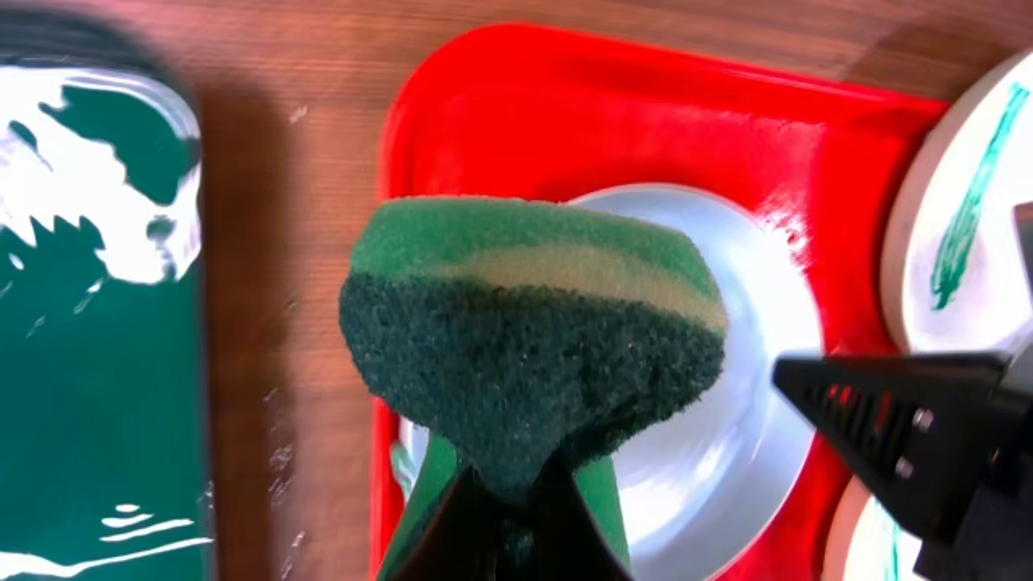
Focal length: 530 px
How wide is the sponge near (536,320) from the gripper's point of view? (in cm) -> around 5.2 centimetres
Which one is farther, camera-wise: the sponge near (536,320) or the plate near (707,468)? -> the plate
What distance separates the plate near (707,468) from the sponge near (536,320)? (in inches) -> around 8.6 inches
